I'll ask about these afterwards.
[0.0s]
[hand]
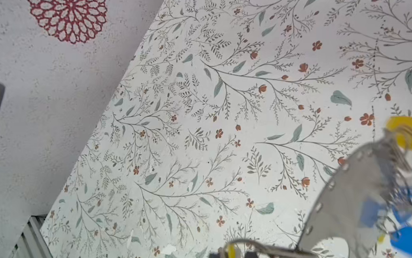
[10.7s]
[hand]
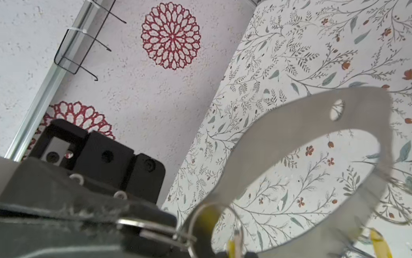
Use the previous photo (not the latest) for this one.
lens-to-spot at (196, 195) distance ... 17.9 inches
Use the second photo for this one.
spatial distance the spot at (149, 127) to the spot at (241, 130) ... 11.9 inches
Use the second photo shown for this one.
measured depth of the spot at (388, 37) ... 14.8 inches
